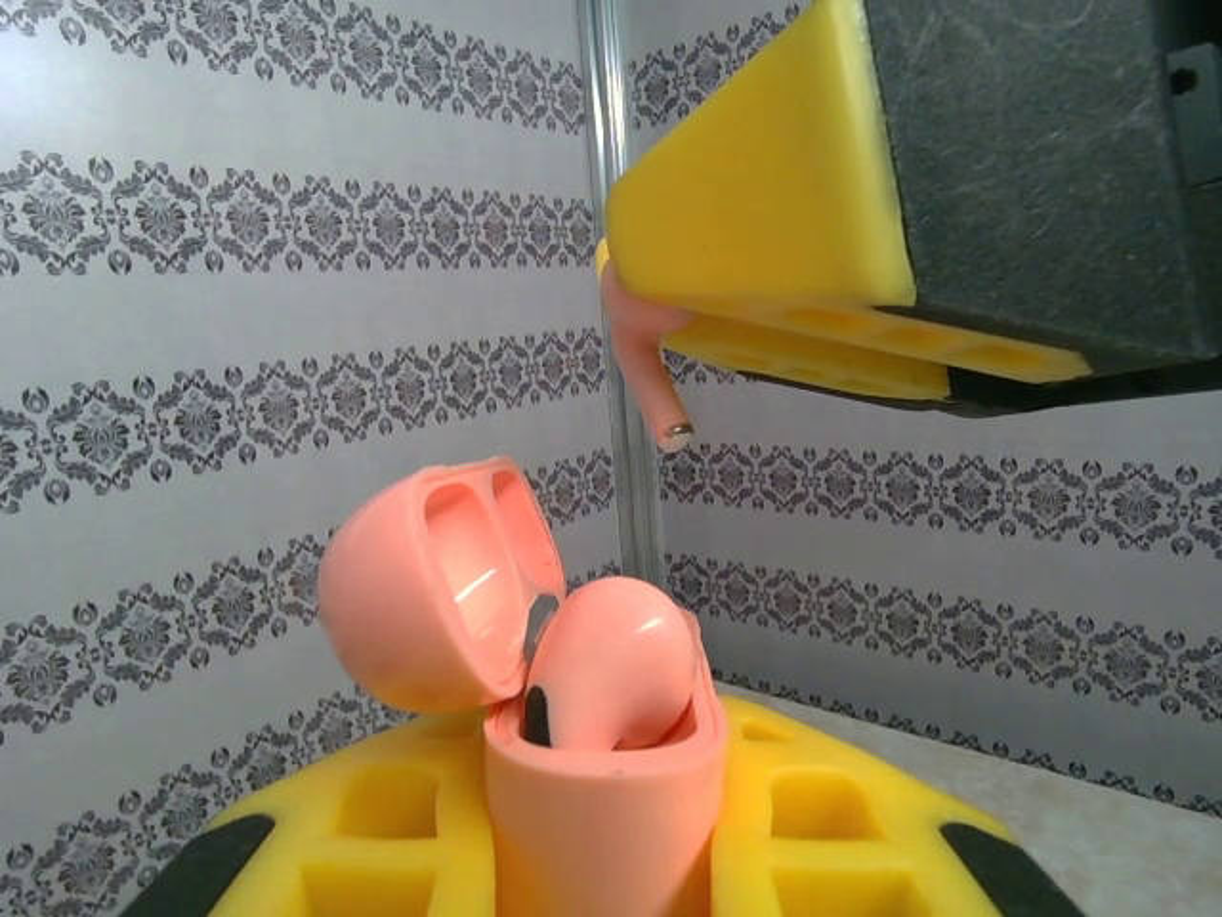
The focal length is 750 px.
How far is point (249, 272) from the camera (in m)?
0.53
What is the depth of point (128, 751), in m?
0.49
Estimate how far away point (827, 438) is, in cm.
72.7
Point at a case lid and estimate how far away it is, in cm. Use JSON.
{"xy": [392, 583], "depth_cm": 5.9}
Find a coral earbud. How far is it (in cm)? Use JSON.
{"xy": [613, 669], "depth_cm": 6.5}
